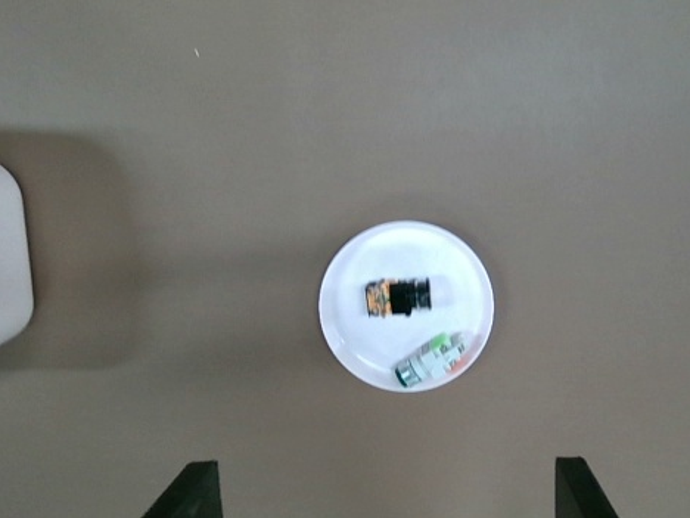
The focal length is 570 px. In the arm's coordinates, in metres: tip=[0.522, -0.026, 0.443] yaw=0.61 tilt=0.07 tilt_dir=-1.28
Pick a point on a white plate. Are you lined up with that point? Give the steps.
White plate: pixel (403, 248)
Where the gripper would land: (419, 243)
Gap right in the image: about -0.016 m
Gap up in the image: about -0.006 m
Image right, in the arm's axes = (cos(yaw), sin(yaw)) = (cos(0.61), sin(0.61)) = (0.820, 0.573)
Image up, in the arm's axes = (-sin(yaw), cos(yaw)) = (-0.573, 0.820)
Move = gap right * image right + gap up * image up = -0.016 * (0.820, 0.573) + (-0.006) * (-0.573, 0.820) = (-0.010, -0.014) m
New position = tip + move = (0.522, -0.026) + (-0.010, -0.014) = (0.512, -0.040) m
Distance to move = sqrt((-0.010)^2 + (-0.014)^2) = 0.017 m
Lined up (within 0.02 m)? 0.017 < 0.02, so yes
